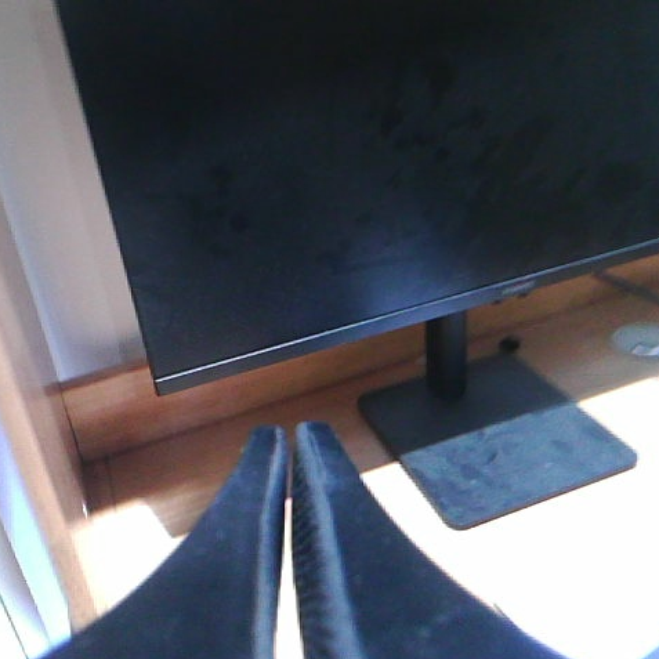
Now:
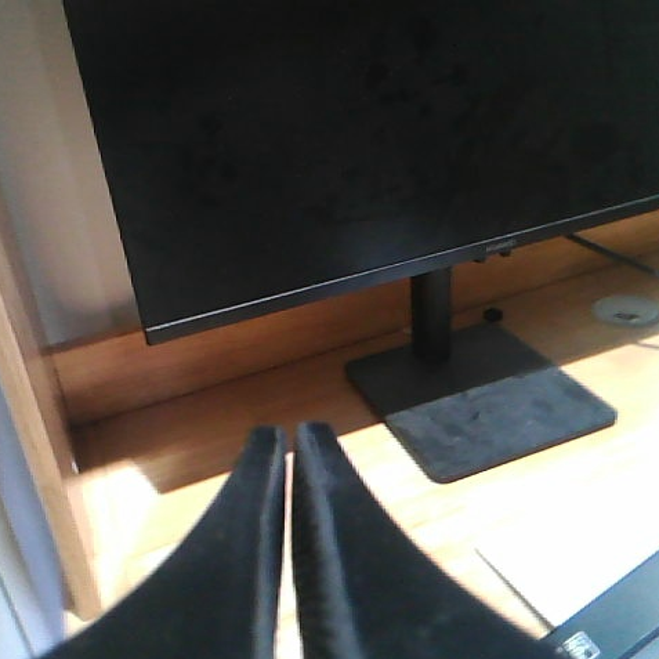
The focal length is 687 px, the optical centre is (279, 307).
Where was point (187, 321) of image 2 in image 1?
[196, 371]
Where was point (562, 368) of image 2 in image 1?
[581, 404]
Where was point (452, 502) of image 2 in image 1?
[469, 548]
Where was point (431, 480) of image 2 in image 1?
[448, 526]
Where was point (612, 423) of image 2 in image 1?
[633, 465]
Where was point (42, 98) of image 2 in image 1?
[52, 137]
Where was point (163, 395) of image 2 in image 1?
[174, 429]
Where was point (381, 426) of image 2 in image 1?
[396, 466]
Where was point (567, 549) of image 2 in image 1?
[587, 606]
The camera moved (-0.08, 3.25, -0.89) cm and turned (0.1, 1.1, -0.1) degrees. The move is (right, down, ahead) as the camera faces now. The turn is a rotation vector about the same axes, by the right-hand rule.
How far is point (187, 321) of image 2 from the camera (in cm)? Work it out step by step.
Same point in image 1: (196, 371)
Lens distortion: small
Corrected for the turn = (196, 371) rotated by (-0.1, -1.1, 0.1) degrees = (182, 372)
Parallax in y = 372 - 321 = 51 px
Pixels from centre = 372 - 307 = 65 px
Depth = (focal length * move down - pixels from centre * move ahead) / parallax = (687 * 3.25 - 65 * (-0.89)) / 51 = (2232.75 - (-57.85)) / 51 = 2290.6 / 51 = 44.9 cm
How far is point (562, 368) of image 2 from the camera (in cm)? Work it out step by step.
Same point in image 1: (581, 404)
Lens distortion: small
Corrected for the turn = (581, 404) rotated by (-0.1, -1.1, 0.1) degrees = (565, 405)
Parallax in y = 405 - 368 = 37 px
Pixels from centre = 405 - 307 = 98 px
Depth = (focal length * move down - pixels from centre * move ahead) / parallax = (687 * 3.25 - 98 * (-0.89)) / 37 = (2232.75 - (-87.22)) / 37 = 2319.97 / 37 = 62.7 cm
